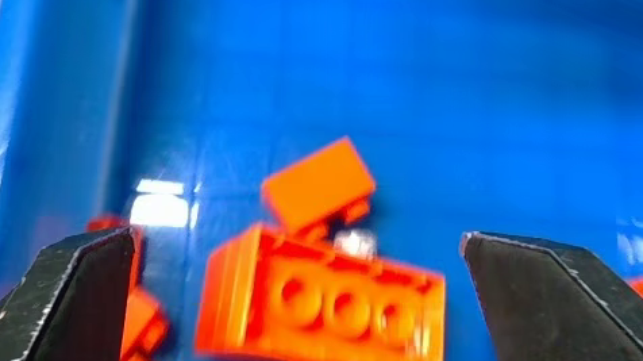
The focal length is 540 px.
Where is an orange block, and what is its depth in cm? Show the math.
Location: (328, 187)
Edge pixels: (277, 217), (367, 170)
Size in the image = sqrt((367 - 277)^2 + (217 - 170)^2) = 102 px
Actual size ≈ 3.0 cm
Distance from the camera = focal length * actual size / size in the image = 540 * 3.0 / 102 = 15.9 cm
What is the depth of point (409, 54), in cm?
18.5
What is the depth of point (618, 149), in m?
0.179
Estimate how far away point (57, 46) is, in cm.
12.7
